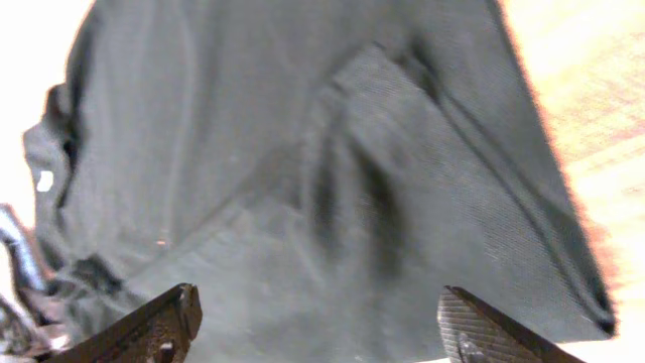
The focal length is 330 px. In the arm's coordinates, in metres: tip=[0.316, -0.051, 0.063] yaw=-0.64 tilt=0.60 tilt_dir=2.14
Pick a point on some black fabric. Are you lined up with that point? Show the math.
Black fabric: pixel (289, 145)
Where the gripper would land if lowered vertically: (404, 224)
Gap right in the picture ≈ -0.070 m
Gap up in the picture ≈ 0.032 m
Picture right, in the arm's axes = (cos(yaw), sin(yaw)) = (cos(-0.64), sin(-0.64)) = (0.802, -0.597)
Picture up, in the arm's axes = (-sin(yaw), cos(yaw)) = (0.597, 0.802)
Move = gap right × picture right + gap up × picture up = -0.070 × (0.802, -0.597) + 0.032 × (0.597, 0.802) = (-0.037, 0.067) m
Goal = tip + move = (0.316, -0.051) + (-0.037, 0.067) = (0.279, 0.016) m
Length of the move = √((-0.037)² + 0.067²) = 0.077 m
Lined up (within 0.02 m)? 0.077 ≥ 0.02, so no
